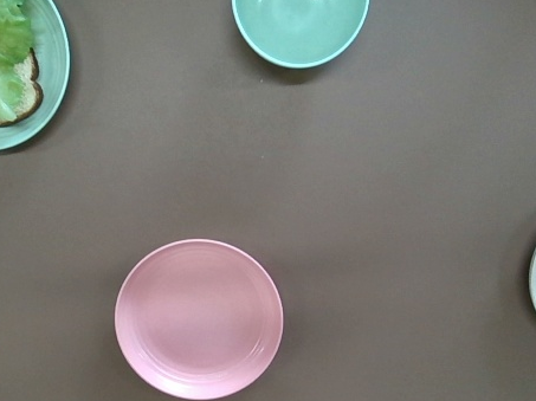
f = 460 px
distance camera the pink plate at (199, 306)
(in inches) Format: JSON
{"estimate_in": 22.0}
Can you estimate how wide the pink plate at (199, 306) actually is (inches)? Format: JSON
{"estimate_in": 7.8}
